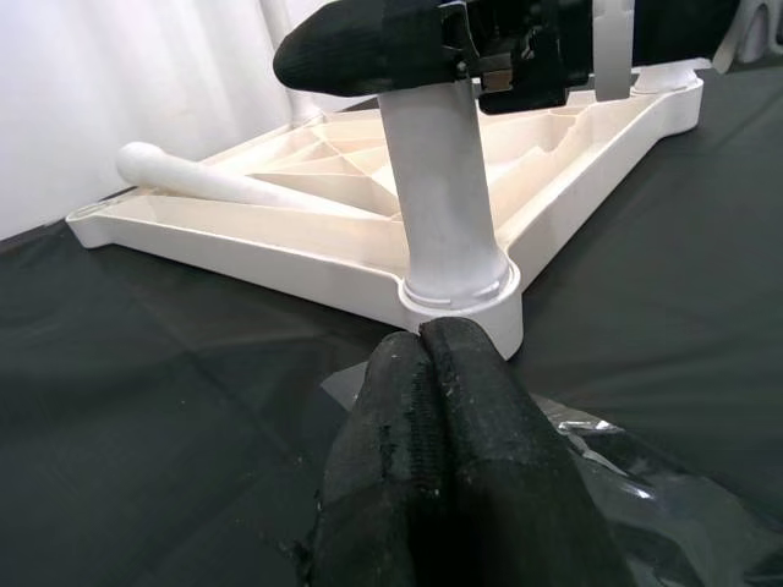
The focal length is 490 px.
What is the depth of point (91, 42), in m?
0.651
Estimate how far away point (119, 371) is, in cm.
29.1
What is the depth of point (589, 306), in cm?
23.1
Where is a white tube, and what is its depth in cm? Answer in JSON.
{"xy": [458, 272], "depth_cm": 20.4}
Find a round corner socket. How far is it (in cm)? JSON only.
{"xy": [498, 314], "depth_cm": 20.6}
